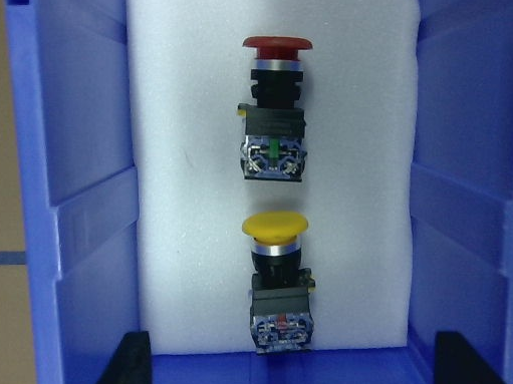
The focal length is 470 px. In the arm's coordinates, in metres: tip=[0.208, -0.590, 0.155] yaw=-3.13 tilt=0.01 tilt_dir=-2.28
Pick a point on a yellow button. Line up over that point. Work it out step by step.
Yellow button: pixel (274, 228)
Where the gripper would land: (283, 257)
Gap right in the picture ≈ -0.005 m
Gap up in the picture ≈ 0.017 m
Picture right, in the arm's axes = (cos(yaw), sin(yaw)) = (cos(-3.13), sin(-3.13)) = (-1.000, -0.012)
Picture up, in the arm's axes = (-sin(yaw), cos(yaw)) = (0.012, -1.000)
Move = gap right × picture right + gap up × picture up = -0.005 × (-1.000, -0.012) + 0.017 × (0.012, -1.000) = (0.005, -0.017) m
Goal = tip + move = (0.208, -0.590) + (0.005, -0.017) = (0.213, -0.607) m
Distance to move = √(0.005² + (-0.017)²) = 0.018 m
Lined up before the move (within 0.02 m)? 0.018 < 0.02, so yes
